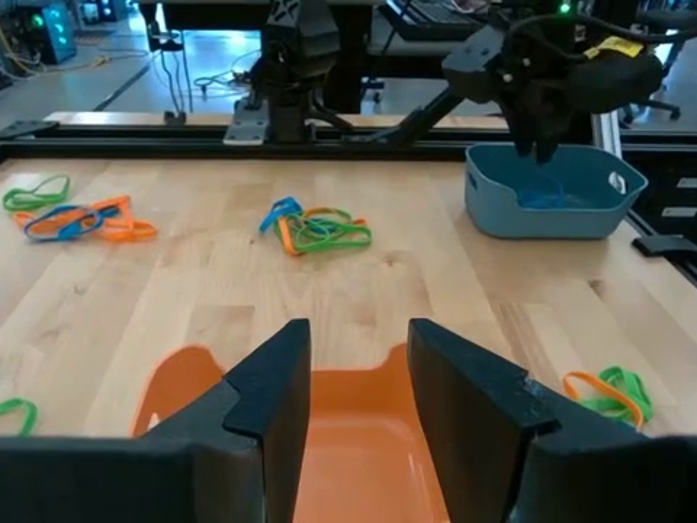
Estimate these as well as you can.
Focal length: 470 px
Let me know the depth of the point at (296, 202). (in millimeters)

489 mm.

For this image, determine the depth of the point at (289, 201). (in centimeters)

48.3 cm.

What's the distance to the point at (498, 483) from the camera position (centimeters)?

6.6 cm.

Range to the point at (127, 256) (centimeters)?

41.3 cm.

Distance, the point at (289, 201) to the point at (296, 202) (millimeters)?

9 mm.

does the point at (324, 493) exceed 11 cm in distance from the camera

Yes.

